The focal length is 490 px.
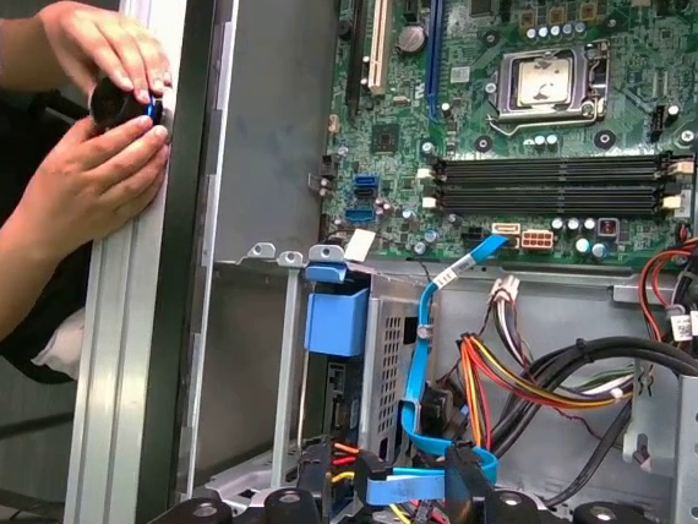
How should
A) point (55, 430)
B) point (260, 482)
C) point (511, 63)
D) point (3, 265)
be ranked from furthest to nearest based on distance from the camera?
1. point (55, 430)
2. point (3, 265)
3. point (511, 63)
4. point (260, 482)

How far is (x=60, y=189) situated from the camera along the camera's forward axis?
436mm

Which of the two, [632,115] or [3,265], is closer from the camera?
[632,115]

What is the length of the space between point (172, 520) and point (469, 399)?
0.201m

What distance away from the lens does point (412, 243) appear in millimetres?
352

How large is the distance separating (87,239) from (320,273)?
0.360 m

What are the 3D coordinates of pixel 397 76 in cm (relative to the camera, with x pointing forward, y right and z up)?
(37.1, 3.7, 14.0)

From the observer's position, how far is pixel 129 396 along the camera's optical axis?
465 mm

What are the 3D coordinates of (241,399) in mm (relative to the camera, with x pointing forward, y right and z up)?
(298, -66, -86)

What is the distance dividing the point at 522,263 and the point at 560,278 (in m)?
0.027

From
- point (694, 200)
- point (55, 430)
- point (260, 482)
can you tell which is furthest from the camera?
point (55, 430)

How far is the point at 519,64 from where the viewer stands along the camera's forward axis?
1.091 ft

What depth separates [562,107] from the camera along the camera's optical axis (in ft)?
1.043

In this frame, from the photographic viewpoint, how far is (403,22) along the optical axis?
0.371m

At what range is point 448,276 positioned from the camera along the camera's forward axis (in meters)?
0.290

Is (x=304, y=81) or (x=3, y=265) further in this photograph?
(x=3, y=265)

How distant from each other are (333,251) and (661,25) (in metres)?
0.263

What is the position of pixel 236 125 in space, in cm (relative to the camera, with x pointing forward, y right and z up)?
(28.8, -6.6, 8.1)

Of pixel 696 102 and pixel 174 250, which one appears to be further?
pixel 696 102

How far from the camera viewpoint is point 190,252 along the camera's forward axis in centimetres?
23.0

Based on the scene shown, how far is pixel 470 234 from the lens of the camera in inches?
12.78

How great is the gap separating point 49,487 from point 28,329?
95.0 centimetres
